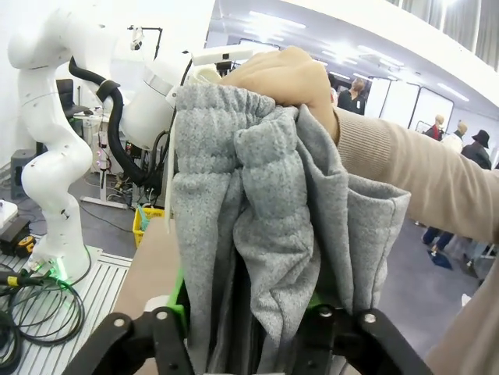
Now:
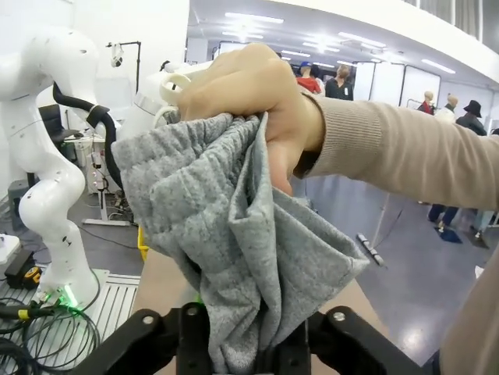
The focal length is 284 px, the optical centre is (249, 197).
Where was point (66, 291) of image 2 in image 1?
[58, 264]
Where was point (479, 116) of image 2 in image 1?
[486, 147]
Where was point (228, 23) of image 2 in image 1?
[250, 21]
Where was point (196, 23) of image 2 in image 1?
[219, 16]
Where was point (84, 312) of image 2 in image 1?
[73, 286]
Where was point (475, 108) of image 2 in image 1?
[484, 138]
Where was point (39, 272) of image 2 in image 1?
[33, 242]
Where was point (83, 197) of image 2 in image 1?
[86, 174]
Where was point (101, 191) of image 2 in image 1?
[103, 171]
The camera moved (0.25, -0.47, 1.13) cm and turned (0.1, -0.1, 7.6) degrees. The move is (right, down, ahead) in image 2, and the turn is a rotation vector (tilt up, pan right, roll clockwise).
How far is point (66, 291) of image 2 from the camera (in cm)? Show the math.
Same point in image 1: (58, 264)
Lens distortion: too large to triangulate
Depth: about 65.5 cm
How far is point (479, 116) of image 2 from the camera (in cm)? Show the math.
Same point in image 1: (486, 147)
Lens distortion: too large to triangulate
Depth: about 252.3 cm
